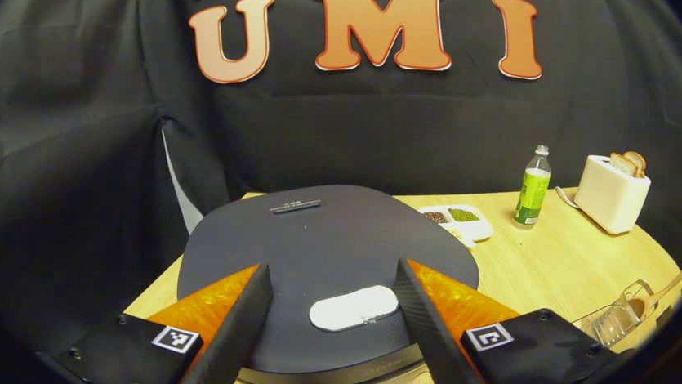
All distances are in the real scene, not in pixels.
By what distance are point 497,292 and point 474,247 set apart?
0.137 meters

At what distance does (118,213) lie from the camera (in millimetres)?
599

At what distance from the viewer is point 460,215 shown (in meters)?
0.560

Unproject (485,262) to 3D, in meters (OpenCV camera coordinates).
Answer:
(0.262, 0.153, 0.411)

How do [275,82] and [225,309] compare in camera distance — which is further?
[275,82]

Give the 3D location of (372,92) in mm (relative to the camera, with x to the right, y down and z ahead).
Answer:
(79, -277, 601)

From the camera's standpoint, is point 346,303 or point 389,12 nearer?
point 346,303

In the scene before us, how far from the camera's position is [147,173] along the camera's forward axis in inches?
28.35

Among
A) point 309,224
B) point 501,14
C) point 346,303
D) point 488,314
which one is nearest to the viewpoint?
point 488,314

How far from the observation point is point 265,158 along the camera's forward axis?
0.775 metres

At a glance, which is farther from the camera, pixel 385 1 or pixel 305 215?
pixel 385 1

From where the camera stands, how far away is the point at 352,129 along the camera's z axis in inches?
25.94

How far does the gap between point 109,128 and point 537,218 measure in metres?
1.171

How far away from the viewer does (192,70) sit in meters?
0.686

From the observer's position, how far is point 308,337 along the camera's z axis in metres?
0.117

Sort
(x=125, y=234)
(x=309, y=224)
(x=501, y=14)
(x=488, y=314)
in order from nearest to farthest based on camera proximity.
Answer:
1. (x=488, y=314)
2. (x=309, y=224)
3. (x=501, y=14)
4. (x=125, y=234)

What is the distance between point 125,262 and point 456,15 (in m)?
1.284

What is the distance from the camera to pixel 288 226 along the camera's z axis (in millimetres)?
208

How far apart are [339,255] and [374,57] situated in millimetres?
570

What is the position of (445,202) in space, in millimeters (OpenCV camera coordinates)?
(273, 35, 647)

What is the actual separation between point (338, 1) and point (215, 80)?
45.7 cm

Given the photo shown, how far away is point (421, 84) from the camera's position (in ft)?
1.885

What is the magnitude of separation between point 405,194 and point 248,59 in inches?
24.92
